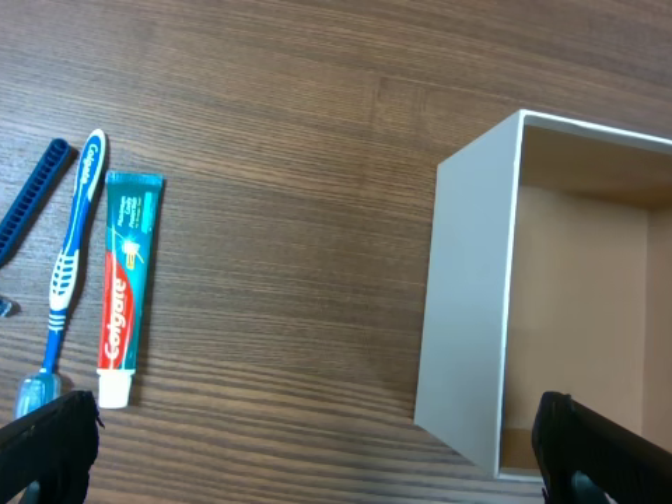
Query: Which object lies further away from the lens, the surface at x=615, y=394 or the surface at x=56, y=196? Tell me briefly.
Result: The surface at x=615, y=394 is more distant.
Query: Now find how far the surface at x=56, y=196 is from the surface at x=420, y=280. Tell me briefly.
Result: About 247 millimeters.
Query: Tell me the distance between the camera and the surface at x=457, y=60. Tell me briefly.
Result: About 351 millimeters from the camera.
Query: How much further away from here is the surface at x=633, y=213 than the surface at x=476, y=175? Tell me briefly.
Result: Something like 93 millimeters.
Query: Is the surface at x=238, y=332 less than 500 millimeters away from where the picture was taken? True or false?
Result: true
Query: Estimate how far from the lens the surface at x=420, y=280 is. Tell me briefly.
Result: 324 millimeters or so.
